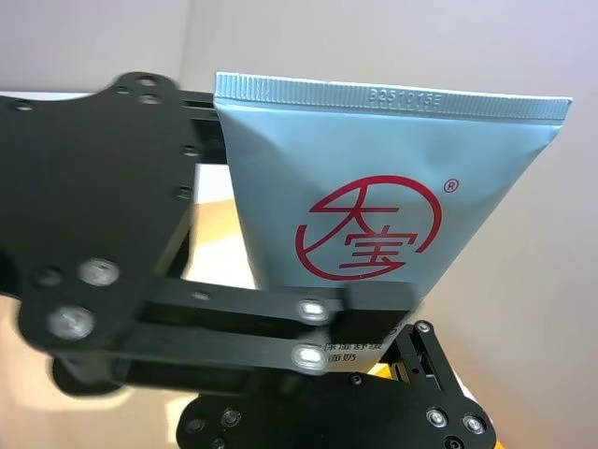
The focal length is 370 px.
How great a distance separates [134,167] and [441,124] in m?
0.073

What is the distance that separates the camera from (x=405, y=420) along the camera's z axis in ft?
0.356

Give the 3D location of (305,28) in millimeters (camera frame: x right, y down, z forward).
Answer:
(5, -232, 432)

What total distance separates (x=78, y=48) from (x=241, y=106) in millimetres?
673

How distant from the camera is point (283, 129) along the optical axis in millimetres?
80

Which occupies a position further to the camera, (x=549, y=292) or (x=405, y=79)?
(x=405, y=79)

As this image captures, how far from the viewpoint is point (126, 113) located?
0.328 ft

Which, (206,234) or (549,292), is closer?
(549,292)

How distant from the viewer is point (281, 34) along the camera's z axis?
464 millimetres

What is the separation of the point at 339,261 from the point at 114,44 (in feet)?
2.231

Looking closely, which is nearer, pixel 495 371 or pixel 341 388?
pixel 341 388

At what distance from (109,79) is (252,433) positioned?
0.715 m

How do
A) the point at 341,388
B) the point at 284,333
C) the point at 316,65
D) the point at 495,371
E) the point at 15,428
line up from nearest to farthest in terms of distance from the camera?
1. the point at 284,333
2. the point at 341,388
3. the point at 15,428
4. the point at 495,371
5. the point at 316,65

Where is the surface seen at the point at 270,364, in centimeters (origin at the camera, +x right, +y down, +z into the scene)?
(-0.6, 2.7, 7.2)

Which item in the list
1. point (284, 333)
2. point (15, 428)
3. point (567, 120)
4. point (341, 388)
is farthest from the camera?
point (15, 428)

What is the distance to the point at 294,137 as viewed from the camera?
0.267 feet

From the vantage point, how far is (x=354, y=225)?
9.8 cm

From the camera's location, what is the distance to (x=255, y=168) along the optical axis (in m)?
0.088

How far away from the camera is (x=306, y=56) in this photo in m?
0.442

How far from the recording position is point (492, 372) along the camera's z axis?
1.118 ft

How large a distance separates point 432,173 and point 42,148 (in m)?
0.093

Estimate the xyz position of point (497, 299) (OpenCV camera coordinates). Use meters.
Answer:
(0.176, 0.067, 0.325)
